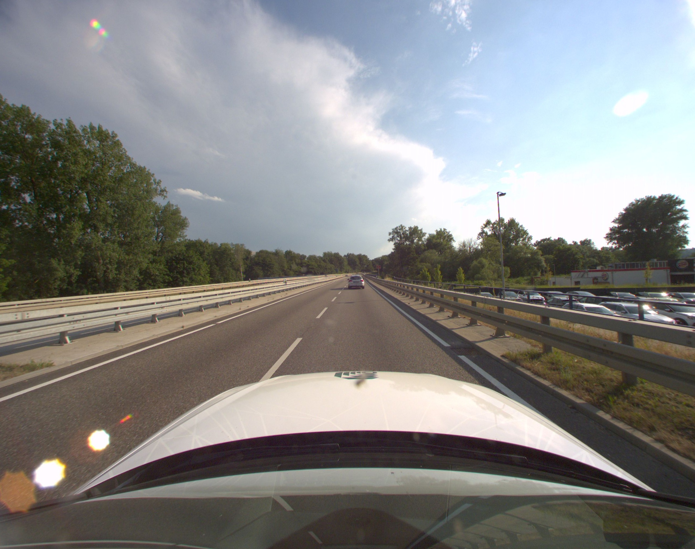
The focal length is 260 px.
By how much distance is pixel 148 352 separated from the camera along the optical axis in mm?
5789

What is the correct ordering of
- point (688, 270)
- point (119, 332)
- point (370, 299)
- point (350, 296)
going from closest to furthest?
1. point (119, 332)
2. point (370, 299)
3. point (350, 296)
4. point (688, 270)

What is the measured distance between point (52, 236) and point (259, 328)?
68.9 m

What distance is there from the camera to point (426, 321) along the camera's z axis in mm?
8761

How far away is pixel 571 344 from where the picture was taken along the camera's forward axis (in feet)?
11.6

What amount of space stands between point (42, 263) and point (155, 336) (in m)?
61.1

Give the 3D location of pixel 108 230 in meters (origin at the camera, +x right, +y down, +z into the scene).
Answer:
(-47.33, -8.14, 50.47)

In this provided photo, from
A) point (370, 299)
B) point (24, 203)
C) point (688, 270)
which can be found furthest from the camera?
point (688, 270)

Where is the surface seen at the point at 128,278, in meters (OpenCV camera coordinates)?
(-45.64, 1.08, 53.08)

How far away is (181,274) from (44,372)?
73.7 meters

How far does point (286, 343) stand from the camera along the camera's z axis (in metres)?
6.36

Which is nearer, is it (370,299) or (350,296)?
(370,299)

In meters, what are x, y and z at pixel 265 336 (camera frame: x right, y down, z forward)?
(-2.37, 1.71, 7.12)

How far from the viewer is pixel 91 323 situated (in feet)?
20.5

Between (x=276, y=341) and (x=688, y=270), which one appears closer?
(x=276, y=341)

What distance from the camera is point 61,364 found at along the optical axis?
482cm

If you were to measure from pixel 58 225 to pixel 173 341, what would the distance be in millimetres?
65056

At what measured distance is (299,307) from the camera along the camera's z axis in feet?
44.7

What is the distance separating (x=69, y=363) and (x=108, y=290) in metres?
63.7

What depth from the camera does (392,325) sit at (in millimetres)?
8131

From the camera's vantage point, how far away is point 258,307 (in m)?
13.7

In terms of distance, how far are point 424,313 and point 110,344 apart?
942 centimetres

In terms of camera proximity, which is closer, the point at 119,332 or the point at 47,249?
the point at 119,332
